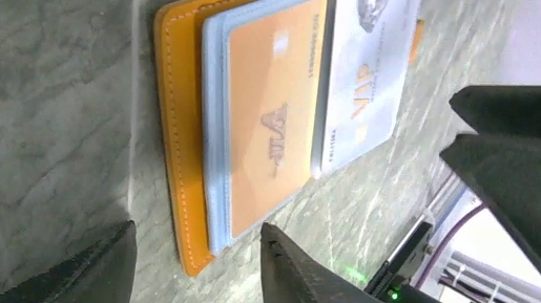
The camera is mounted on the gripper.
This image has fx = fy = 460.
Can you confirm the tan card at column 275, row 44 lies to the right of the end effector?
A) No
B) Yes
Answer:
B
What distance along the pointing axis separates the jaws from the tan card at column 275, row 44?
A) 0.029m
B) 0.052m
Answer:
B
